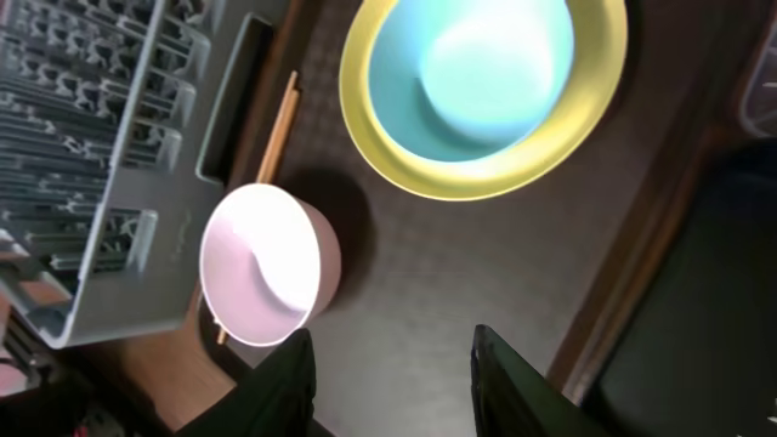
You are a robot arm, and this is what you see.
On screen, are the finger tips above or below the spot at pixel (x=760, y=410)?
In the 2D image, the finger tips are above the spot at pixel (x=760, y=410).
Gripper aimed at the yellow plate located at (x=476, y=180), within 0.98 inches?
no
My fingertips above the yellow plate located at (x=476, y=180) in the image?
No.
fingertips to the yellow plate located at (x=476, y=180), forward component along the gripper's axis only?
Still 0.169 meters.
